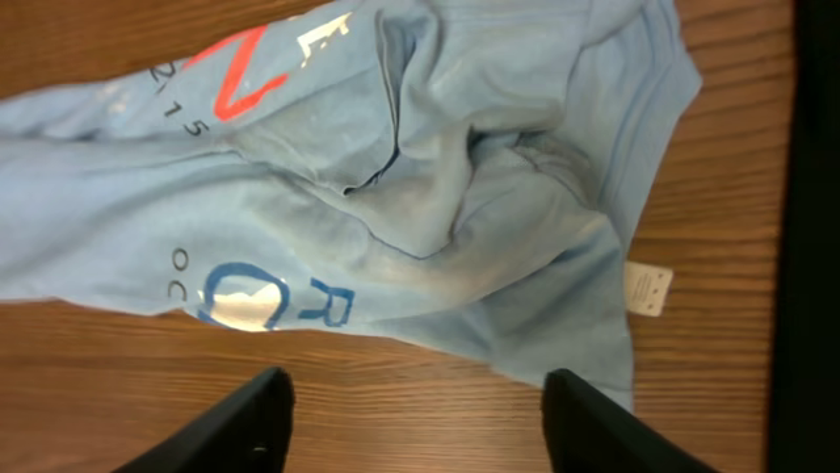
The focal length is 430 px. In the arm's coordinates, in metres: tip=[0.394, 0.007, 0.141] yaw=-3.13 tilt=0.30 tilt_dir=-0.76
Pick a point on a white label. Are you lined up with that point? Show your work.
White label: at (649, 277)
Spot straight below the gripper: (472, 249)
Offset right in the picture ≈ 0.090 m
Offset up in the picture ≈ -0.015 m
Picture right, in the arm's axes = (cos(yaw), sin(yaw)) = (cos(-3.13), sin(-3.13)) = (-1.000, -0.012)
Picture up, in the arm's axes = (-sin(yaw), cos(yaw)) = (0.012, -1.000)
Move = offset right · picture right + offset up · picture up = 0.090 · (-1.000, -0.012) + (-0.015) · (0.012, -1.000) = (-0.090, 0.014) m
New position = tip + move = (0.394, 0.007) + (-0.090, 0.014) = (0.304, 0.021) m
Distance to move = √((-0.090)² + 0.014²) = 0.091 m
Lined up (within 0.02 m)? 0.091 ≥ 0.02, so no
